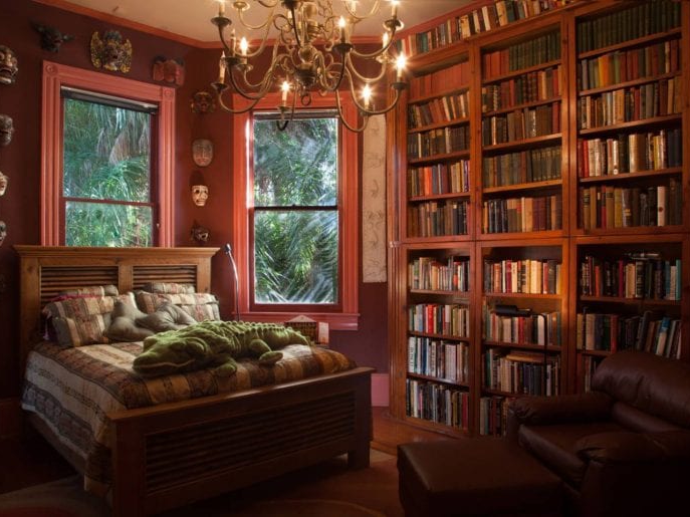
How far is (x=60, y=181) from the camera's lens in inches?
155

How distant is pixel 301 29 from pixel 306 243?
98.5 inches

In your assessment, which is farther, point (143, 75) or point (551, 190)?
point (143, 75)

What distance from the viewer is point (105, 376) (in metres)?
2.50

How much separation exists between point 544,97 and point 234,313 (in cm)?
307

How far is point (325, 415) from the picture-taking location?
300cm

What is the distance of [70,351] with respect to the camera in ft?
10.2

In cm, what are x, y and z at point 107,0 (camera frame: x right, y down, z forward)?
(-184, -200, 391)

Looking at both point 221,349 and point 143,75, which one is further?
point 143,75

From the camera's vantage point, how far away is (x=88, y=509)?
8.43 ft

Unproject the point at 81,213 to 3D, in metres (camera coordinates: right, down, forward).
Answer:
(-2.14, -0.37, 4.10)

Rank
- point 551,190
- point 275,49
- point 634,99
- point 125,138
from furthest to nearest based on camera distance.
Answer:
point 125,138 > point 551,190 > point 634,99 > point 275,49

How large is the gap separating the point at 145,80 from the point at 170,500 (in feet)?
11.4

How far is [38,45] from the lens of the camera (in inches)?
150

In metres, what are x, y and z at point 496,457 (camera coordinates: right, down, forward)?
(0.67, 0.88, 2.27)

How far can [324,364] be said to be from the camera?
3.06 m

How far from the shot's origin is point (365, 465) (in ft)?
10.3

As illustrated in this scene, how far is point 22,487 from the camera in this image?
2817 millimetres

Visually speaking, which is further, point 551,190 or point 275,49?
point 551,190

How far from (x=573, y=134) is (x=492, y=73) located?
0.79 m

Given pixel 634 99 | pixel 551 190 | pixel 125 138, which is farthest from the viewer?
pixel 125 138

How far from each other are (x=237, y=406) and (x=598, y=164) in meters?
2.57

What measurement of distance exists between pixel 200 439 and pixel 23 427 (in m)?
1.99
